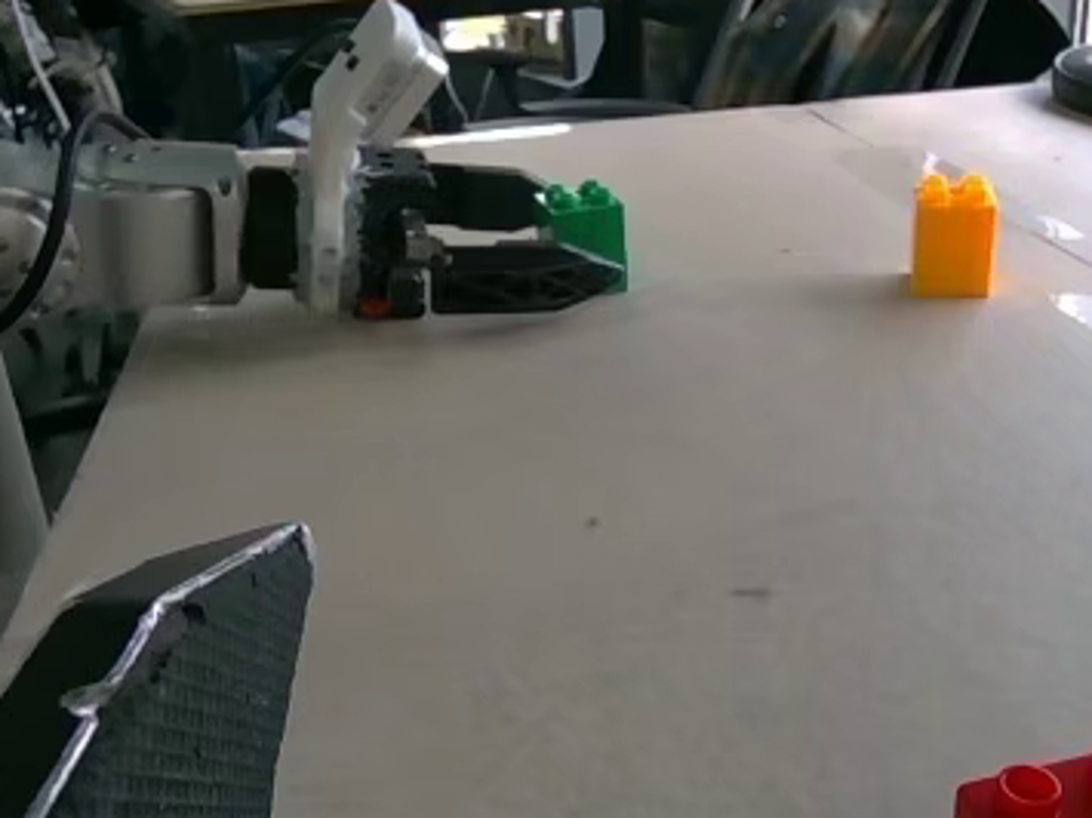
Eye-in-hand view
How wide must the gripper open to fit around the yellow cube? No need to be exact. That'd be about 3 cm.
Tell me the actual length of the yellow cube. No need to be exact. close to 4 cm
